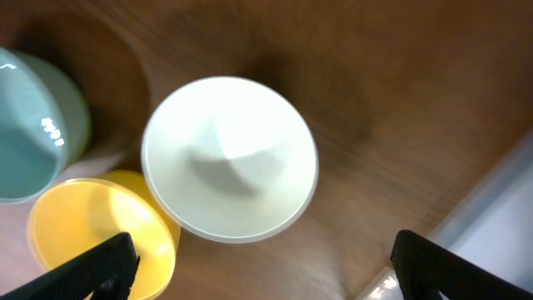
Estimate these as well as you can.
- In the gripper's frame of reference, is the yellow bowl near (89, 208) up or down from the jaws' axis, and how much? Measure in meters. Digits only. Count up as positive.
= -0.088
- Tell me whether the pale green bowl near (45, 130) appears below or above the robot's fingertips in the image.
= above
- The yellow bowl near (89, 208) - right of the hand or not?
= no
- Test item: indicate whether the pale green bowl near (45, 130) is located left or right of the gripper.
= left
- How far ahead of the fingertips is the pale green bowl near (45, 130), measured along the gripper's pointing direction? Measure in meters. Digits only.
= 0.148
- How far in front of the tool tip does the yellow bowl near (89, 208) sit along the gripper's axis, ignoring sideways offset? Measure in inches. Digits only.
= 5.2
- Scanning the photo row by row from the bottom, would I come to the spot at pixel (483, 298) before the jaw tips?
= yes
